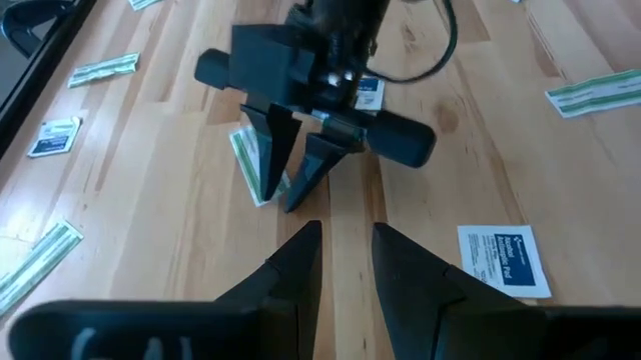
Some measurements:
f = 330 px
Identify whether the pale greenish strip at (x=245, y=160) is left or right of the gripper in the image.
Left

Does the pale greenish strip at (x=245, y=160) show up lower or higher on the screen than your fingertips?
Higher

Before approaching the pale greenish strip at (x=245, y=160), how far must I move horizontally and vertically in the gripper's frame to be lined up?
Left 8.4 cm, down 2.9 cm

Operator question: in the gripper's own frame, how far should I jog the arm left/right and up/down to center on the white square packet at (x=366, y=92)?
Right 3.3 cm, up 3.0 cm

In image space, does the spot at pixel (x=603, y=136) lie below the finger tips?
No

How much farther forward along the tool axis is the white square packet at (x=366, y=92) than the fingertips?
24.3 cm

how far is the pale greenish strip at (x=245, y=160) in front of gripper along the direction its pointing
19.9 cm

